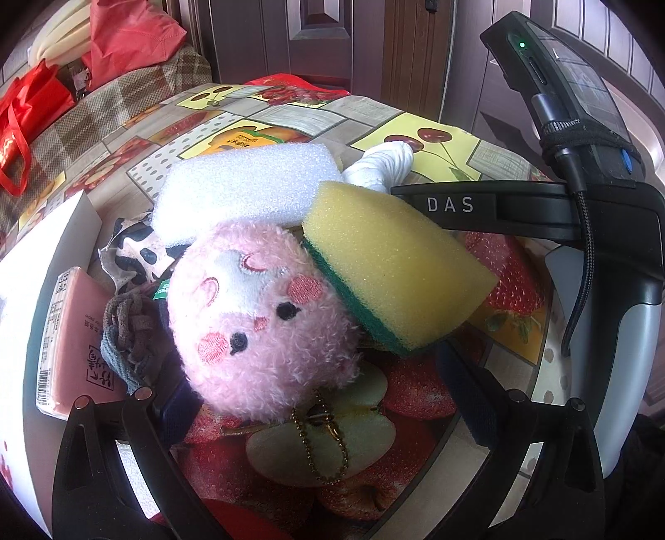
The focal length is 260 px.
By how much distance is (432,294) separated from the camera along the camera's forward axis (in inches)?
2.76

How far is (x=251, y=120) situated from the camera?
0.265 m

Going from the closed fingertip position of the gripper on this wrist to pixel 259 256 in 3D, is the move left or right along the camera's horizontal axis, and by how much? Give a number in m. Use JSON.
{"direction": "left", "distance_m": 0.022}

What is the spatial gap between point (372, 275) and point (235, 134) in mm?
186

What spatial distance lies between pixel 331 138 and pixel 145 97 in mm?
582

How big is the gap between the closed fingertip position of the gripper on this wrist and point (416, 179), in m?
0.141

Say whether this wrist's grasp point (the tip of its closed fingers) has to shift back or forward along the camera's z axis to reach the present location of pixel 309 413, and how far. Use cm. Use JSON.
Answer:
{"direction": "back", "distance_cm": 3.6}

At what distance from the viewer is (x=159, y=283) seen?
0.103m

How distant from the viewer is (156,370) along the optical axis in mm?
93

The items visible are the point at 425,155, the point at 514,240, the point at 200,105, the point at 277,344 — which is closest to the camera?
the point at 277,344

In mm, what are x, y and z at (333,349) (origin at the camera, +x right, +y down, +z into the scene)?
(1, 25, 78)

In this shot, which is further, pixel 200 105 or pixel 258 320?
pixel 200 105

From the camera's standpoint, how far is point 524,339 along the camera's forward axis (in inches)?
4.34

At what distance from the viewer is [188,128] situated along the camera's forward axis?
270mm

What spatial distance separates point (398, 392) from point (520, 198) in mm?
91

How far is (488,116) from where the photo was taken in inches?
14.79

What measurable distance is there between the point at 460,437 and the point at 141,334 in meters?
0.149

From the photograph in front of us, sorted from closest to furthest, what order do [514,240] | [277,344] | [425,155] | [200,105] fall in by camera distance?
[277,344], [514,240], [425,155], [200,105]

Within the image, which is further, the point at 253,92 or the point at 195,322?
the point at 253,92

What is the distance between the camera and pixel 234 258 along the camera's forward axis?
8.0cm

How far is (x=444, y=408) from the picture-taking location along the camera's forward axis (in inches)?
3.72

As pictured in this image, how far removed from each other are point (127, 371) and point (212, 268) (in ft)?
0.216

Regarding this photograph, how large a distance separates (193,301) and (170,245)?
0.042 meters

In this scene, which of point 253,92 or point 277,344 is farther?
point 253,92

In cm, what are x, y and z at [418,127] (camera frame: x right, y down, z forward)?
(10.1, -16.3, 24.5)

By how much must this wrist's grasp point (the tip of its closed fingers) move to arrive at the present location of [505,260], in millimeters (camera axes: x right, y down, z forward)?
(117, -42, 11)

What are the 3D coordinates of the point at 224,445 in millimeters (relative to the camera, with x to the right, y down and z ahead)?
(-45, 74, 84)
